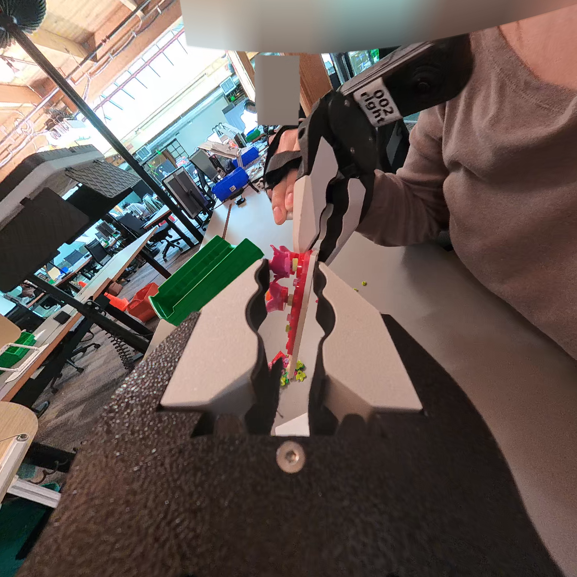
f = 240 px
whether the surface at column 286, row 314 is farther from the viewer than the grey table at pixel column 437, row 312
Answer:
Yes.
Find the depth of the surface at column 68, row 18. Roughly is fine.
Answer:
About 3.7 m.
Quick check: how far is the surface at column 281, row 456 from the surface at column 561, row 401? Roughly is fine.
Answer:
About 0.3 m.
